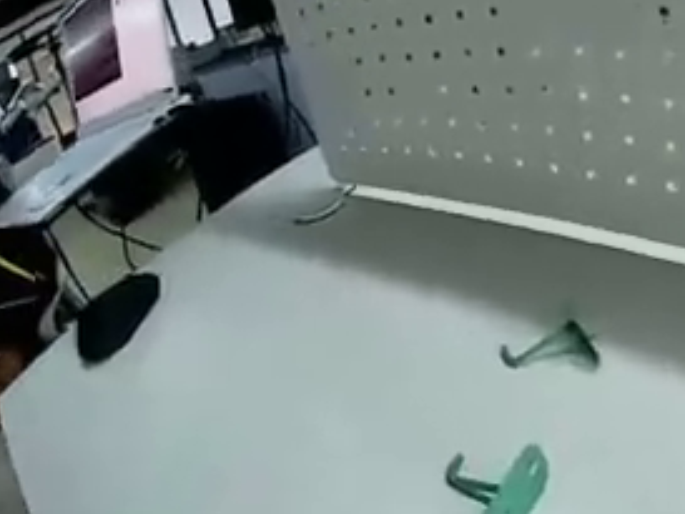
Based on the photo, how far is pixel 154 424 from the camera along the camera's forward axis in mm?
318

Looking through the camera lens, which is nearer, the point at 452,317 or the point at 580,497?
the point at 580,497

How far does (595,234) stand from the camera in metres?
0.316

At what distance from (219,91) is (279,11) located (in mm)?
2589

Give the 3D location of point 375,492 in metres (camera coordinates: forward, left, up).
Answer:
(0.221, -0.012, -0.105)

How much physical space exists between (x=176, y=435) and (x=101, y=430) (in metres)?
0.078

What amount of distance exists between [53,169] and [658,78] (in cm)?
80.8

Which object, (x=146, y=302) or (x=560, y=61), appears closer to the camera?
(x=560, y=61)

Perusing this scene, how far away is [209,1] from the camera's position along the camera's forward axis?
475.4 cm

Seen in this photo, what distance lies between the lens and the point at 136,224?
3.208 meters

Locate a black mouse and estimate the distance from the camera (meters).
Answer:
[116, 314], 0.434 meters

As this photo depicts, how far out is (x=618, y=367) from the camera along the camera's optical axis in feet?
0.746

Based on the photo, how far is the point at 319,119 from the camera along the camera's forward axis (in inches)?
18.58

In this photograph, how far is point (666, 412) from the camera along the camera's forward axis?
19.5 centimetres

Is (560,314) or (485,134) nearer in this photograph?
(560,314)

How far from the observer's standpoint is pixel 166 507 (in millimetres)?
256

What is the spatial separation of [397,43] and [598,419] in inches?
10.91

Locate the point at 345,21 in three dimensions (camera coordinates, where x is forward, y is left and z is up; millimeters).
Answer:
(377, 6, 179)
